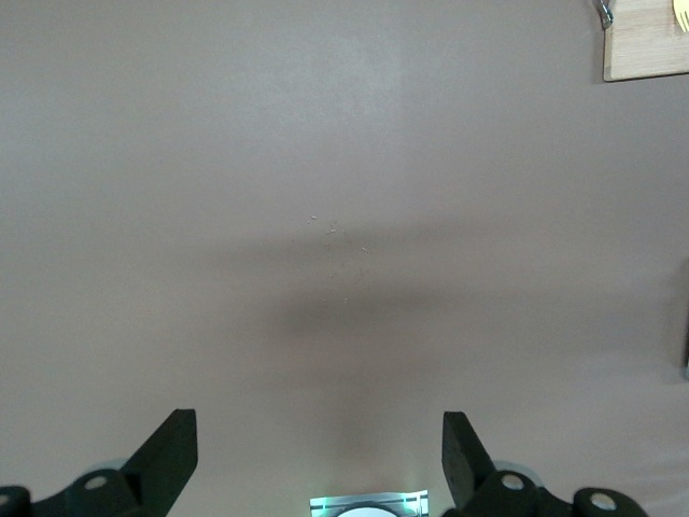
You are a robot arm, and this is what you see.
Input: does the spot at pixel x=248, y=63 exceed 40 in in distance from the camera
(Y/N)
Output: N
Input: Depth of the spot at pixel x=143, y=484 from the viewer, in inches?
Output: 4.5 in
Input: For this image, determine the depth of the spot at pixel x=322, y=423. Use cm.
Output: 64.7 cm
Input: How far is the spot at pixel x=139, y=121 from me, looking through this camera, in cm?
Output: 52.1 cm
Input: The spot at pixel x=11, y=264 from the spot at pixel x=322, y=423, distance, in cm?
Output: 49.8 cm
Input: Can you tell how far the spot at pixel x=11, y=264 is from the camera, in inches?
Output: 22.5 in
